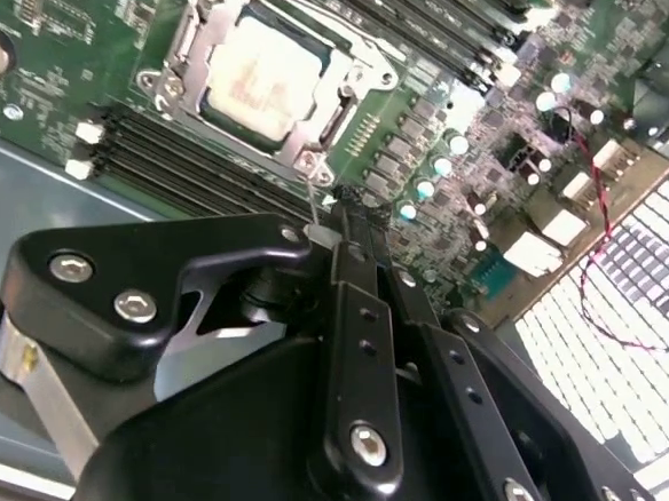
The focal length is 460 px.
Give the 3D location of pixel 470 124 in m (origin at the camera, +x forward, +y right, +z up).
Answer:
(0.216, 0.064, 0.060)

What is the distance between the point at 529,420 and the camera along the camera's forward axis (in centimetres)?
9.5

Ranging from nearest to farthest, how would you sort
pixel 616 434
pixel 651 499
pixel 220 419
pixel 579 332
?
pixel 220 419, pixel 651 499, pixel 616 434, pixel 579 332

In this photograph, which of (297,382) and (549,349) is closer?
(297,382)

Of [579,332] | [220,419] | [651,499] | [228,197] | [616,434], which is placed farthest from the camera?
[228,197]

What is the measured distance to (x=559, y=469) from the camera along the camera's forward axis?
86 millimetres

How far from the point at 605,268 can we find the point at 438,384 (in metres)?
0.15

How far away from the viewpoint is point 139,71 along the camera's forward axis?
203 millimetres

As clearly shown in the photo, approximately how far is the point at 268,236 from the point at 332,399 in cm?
4.9

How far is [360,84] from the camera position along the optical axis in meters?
0.20

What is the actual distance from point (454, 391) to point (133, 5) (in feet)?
0.65

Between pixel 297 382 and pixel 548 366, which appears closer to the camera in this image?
pixel 297 382

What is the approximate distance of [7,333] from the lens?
0.07 metres

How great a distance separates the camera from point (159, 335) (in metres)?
0.07

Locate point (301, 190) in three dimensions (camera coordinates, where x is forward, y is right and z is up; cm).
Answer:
(23.4, -1.7, 3.1)

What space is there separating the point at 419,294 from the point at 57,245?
8.3cm

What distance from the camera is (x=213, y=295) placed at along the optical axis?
0.10 m

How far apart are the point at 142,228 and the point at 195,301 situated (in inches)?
0.72

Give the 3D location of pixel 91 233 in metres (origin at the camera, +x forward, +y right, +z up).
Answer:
(0.079, -0.043, 0.003)

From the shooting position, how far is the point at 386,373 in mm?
78

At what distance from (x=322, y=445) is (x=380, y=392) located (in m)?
0.01

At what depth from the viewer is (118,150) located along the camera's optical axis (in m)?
0.22

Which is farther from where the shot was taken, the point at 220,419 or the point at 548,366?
the point at 548,366
